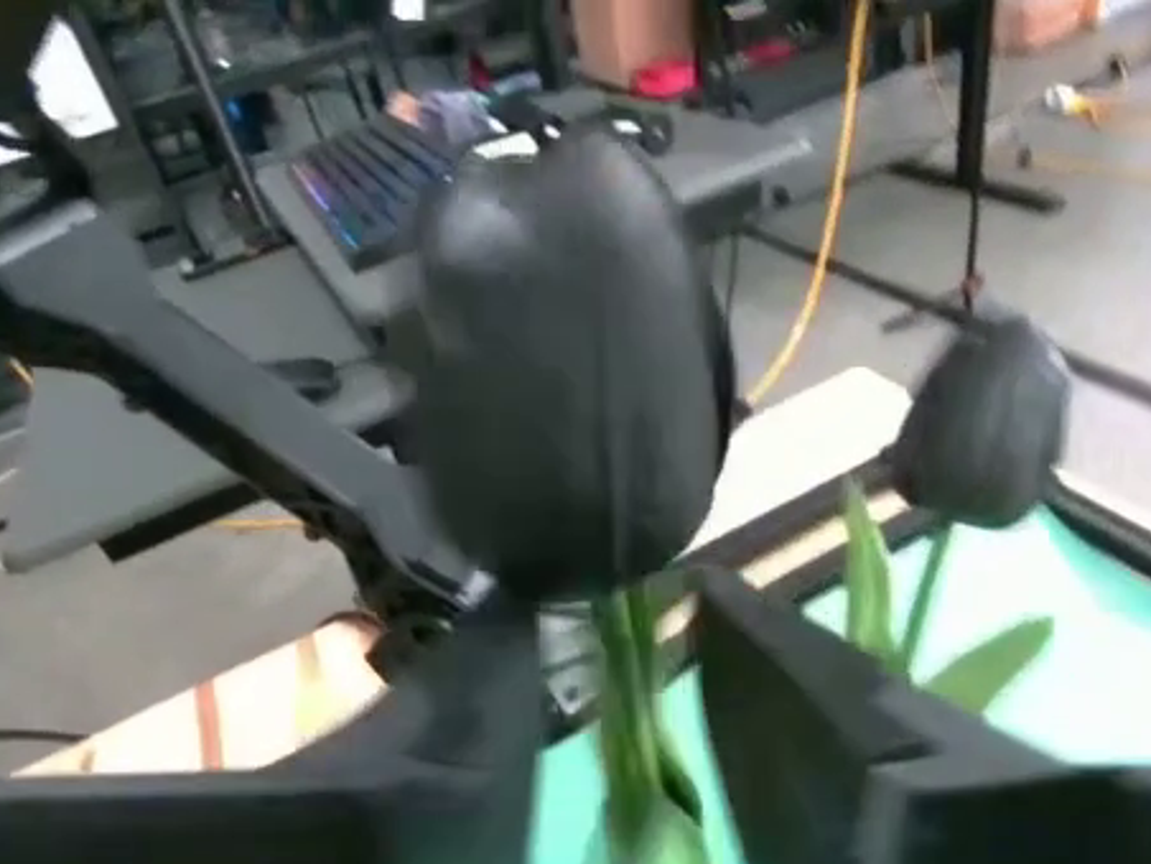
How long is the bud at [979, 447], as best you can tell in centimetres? 4.1
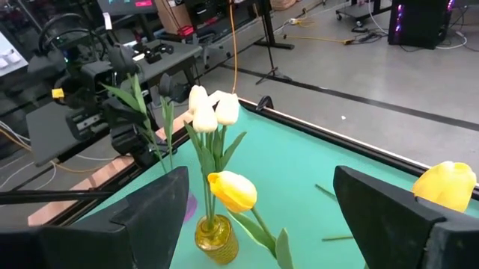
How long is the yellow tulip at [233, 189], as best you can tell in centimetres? 4.4
